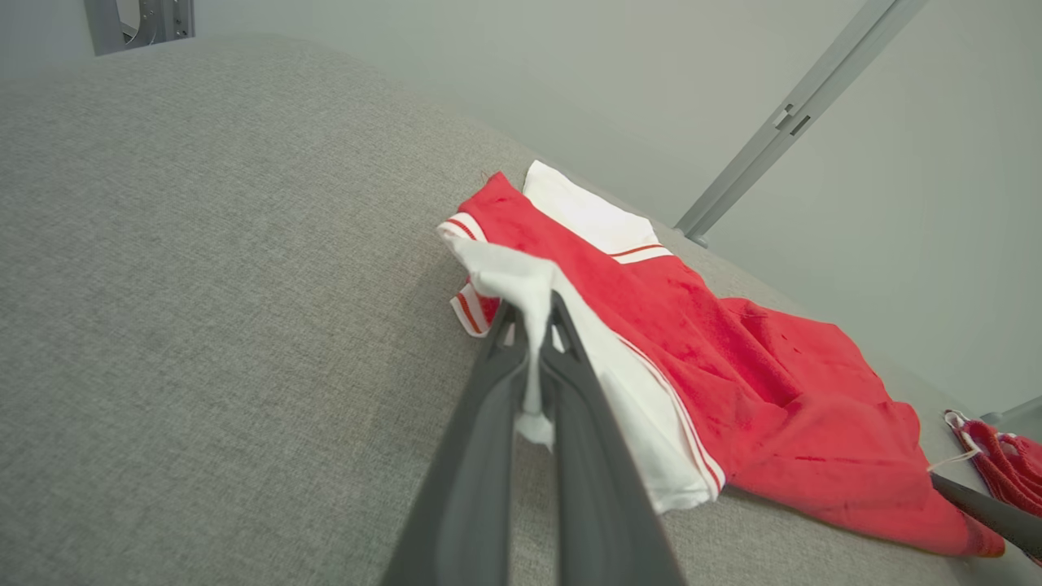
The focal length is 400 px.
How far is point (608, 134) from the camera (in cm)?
65.5
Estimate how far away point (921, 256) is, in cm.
69.0
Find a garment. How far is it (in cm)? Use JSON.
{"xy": [804, 436], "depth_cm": 21.0}
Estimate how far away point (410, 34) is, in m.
0.617
